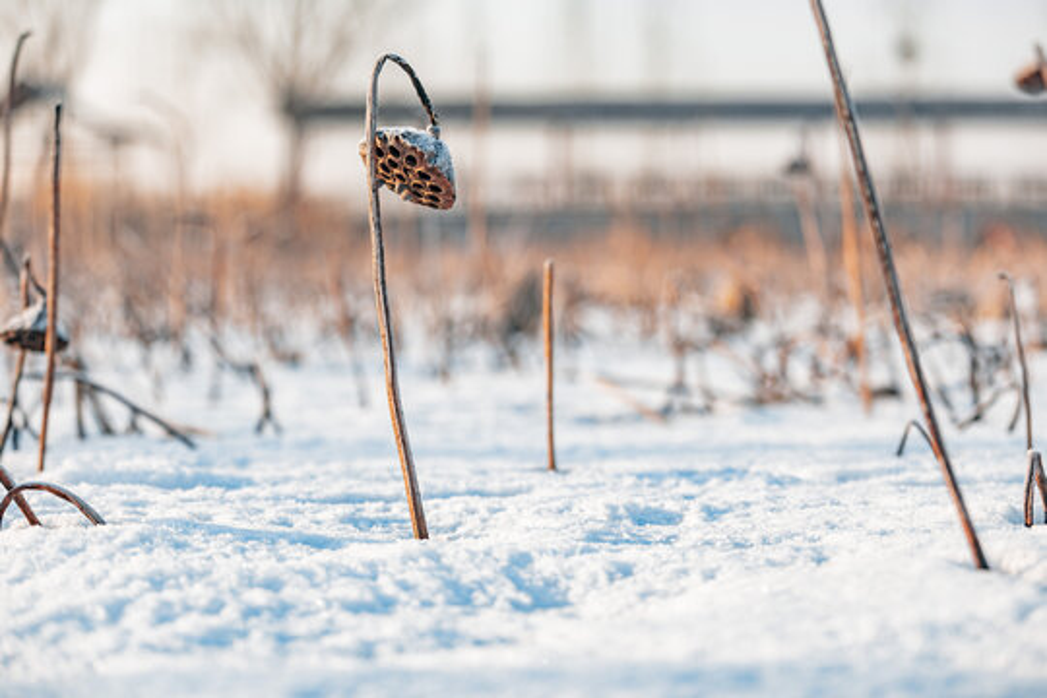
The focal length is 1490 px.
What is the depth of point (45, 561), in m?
1.242
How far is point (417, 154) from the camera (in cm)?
124.8
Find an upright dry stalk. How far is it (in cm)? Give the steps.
Location: (382, 287)
Edge pixels: (379, 59), (417, 536)
Size in the image = √((417 - 379)² + (536 - 59)²) = 479 px
True size ≈ 42.7 cm
Depth = focal length · true size / size in the image = 1490 · 42.7 / 479 = 132.8 cm
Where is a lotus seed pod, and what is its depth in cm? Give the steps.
Location: (413, 165)
Edge pixels: (375, 134), (452, 198)
Size in the image = √((452 - 375)² + (198 - 134)²) = 100 px
True size ≈ 8.6 cm
Depth = focal length · true size / size in the image = 1490 · 8.6 / 100 = 128.1 cm
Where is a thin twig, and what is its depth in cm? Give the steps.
Location: (53, 285)
Edge pixels: (41, 472), (61, 107)
Size in the image = √((61 - 41)² + (472 - 107)²) = 366 px
True size ≈ 37.9 cm
Depth = focal length · true size / size in the image = 1490 · 37.9 / 366 = 154.3 cm
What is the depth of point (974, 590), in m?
1.136
